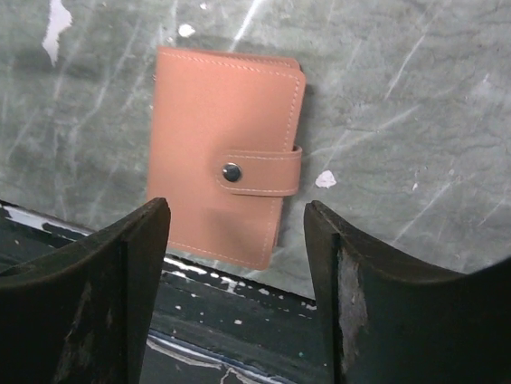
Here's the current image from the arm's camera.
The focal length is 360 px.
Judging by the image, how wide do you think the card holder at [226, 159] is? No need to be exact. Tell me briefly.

Looks like 79 millimeters.

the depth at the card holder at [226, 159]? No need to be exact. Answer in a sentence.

I'd say 172 millimeters.

